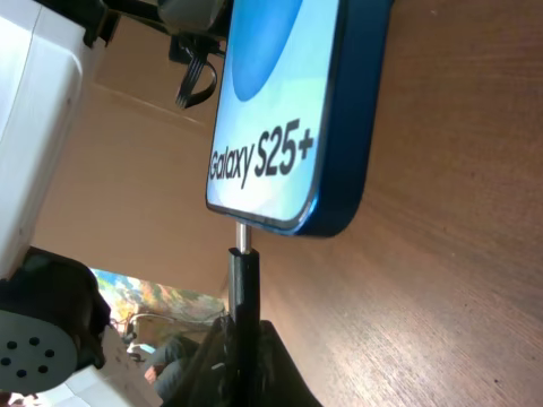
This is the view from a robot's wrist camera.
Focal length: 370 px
| estimated depth of point x=166, y=327 | 89.0 in. |
| point x=281, y=144-point x=67, y=96 closer to camera | Point x=281, y=144. |
| point x=18, y=361 depth value | 9.2 in. |
| nearer to lens (point x=312, y=297 / point x=222, y=236) | Point x=312, y=297. |
| dist point x=281, y=144 to point x=312, y=297 | 19.7 in. |
| point x=408, y=191 observed depth | 16.5 in. |
